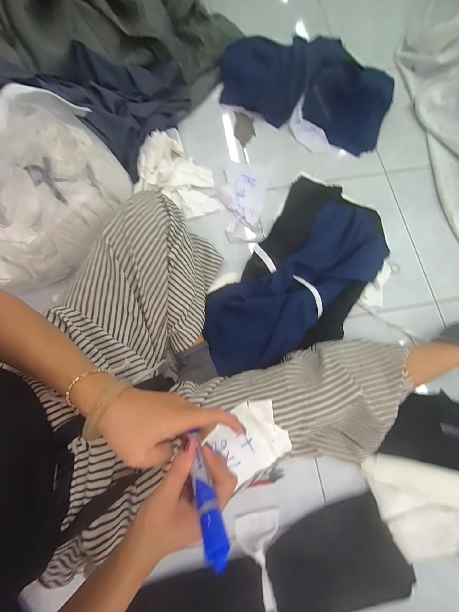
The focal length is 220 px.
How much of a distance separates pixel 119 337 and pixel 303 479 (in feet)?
1.60

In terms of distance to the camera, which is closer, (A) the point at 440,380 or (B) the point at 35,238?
(B) the point at 35,238

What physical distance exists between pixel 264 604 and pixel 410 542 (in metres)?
0.30

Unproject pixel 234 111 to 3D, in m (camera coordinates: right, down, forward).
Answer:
(0.016, -0.604, 0.695)

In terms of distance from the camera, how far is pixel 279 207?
2.009 feet

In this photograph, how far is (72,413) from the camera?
0.30 m

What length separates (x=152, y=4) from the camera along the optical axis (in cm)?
52.9

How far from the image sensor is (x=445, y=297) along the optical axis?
0.57 meters

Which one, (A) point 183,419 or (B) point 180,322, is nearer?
(A) point 183,419

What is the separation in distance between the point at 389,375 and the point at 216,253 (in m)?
0.45

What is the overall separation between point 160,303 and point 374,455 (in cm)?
54.3

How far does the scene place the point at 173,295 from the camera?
46.3cm

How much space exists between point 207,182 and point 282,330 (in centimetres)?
47.0

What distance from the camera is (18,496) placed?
0.36 metres

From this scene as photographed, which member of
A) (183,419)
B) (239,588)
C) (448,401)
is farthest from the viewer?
(448,401)

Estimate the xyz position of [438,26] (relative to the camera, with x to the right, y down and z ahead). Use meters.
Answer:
(0.670, -0.896, 0.717)

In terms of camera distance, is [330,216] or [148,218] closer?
[148,218]

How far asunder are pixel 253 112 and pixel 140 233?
0.59m

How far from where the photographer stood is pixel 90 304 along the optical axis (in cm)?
40.5

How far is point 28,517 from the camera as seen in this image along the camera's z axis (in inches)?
13.92

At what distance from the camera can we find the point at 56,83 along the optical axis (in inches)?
21.09

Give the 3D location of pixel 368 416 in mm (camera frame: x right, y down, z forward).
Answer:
(248, 197, 400)

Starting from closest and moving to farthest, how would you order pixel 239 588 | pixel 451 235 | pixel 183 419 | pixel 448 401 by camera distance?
pixel 183 419
pixel 239 588
pixel 448 401
pixel 451 235
